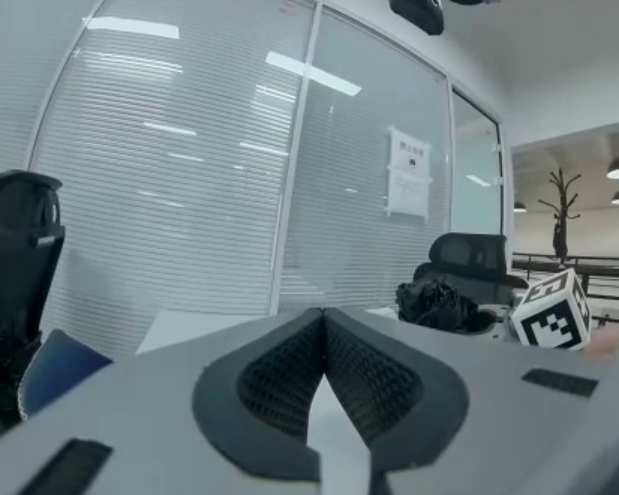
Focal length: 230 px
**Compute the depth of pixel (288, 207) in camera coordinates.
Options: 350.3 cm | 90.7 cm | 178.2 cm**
90.7 cm

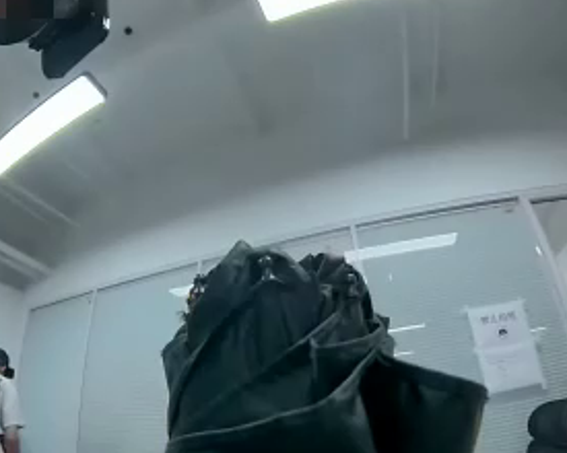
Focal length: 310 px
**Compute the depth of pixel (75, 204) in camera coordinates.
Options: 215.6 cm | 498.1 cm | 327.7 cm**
327.7 cm

